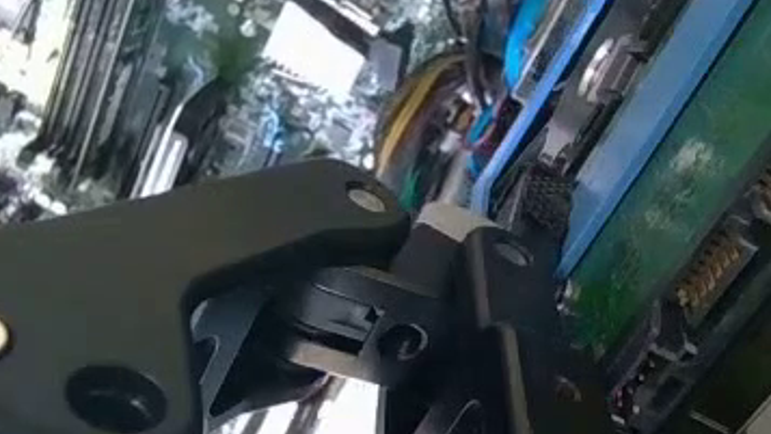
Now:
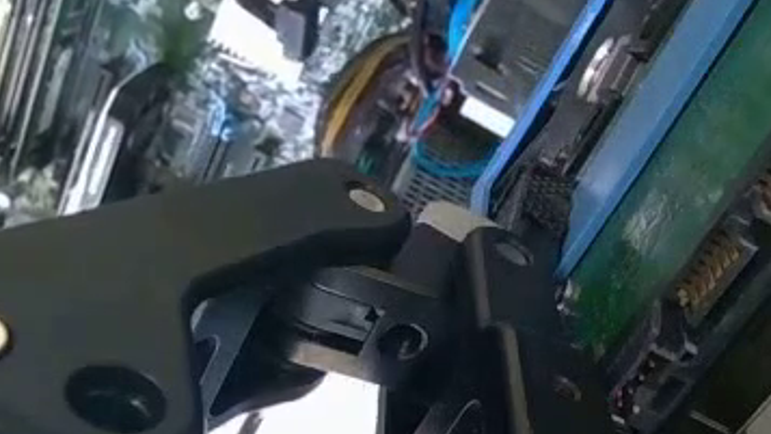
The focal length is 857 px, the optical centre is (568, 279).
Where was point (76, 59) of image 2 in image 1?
[135, 74]
